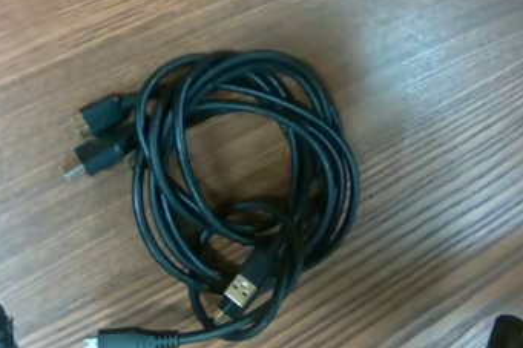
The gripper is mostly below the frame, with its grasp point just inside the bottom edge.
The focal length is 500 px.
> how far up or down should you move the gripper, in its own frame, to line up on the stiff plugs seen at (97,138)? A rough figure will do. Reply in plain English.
For the arm to point straight at the stiff plugs seen at (97,138), its up/down shift in gripper coordinates is 3 cm down.
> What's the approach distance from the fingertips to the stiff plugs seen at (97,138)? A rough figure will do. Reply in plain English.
Counting only the direction the gripper points, the stiff plugs seen at (97,138) is ahead of the jaw tips by 16 cm.
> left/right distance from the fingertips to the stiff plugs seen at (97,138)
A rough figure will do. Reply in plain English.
The lateral shift required before the jaws line up with the stiff plugs seen at (97,138) is 8 cm to the left.
